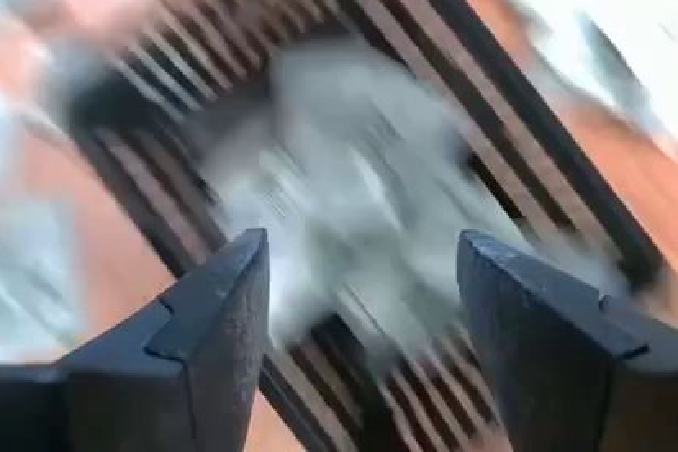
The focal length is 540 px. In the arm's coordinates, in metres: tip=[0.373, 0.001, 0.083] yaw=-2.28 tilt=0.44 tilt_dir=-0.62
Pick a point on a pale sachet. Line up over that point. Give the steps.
Pale sachet: at (352, 216)
Spot straight below the gripper: (358, 227)
Gap right in the image: about -0.002 m
Gap up in the image: about 0.004 m
Image right, in the arm's axes = (cos(yaw), sin(yaw)) = (cos(-2.28), sin(-2.28)) = (-0.651, -0.759)
Image up, in the arm's axes = (-sin(yaw), cos(yaw)) = (0.759, -0.651)
Move = gap right * image right + gap up * image up = -0.002 * (-0.651, -0.759) + 0.004 * (0.759, -0.651) = (0.004, -0.001) m
Goal = tip + move = (0.373, 0.001) + (0.004, -0.001) = (0.377, 0.000) m
Distance to move = sqrt(0.004^2 + (-0.001)^2) = 0.004 m
Lined up before moving (within 0.02 m)? 0.004 < 0.02, so yes
